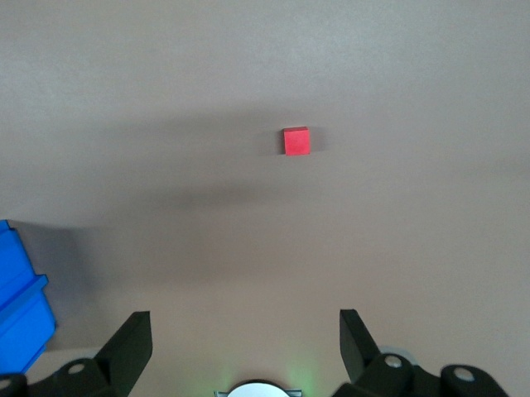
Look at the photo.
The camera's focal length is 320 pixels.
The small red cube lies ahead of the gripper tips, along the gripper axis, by 31.1cm.
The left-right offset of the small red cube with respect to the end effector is 5.7cm to the right.
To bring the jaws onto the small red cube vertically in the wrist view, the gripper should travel 11.5cm up.
